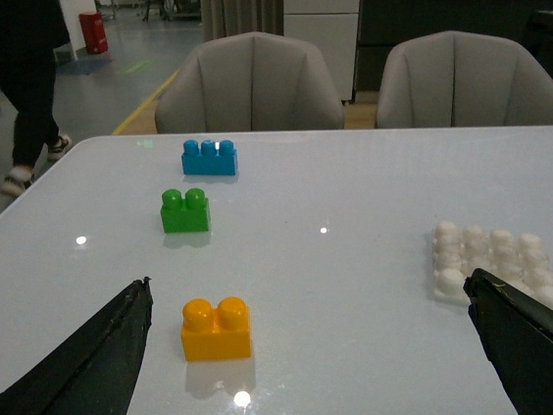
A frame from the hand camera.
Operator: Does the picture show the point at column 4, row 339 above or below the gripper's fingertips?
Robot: below
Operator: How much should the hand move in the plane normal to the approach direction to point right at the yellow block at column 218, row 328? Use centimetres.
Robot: 5.0 left / 21.8 down
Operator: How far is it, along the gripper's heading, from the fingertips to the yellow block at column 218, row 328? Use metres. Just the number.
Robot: 0.170
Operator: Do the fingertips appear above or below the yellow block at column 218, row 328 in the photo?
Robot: above
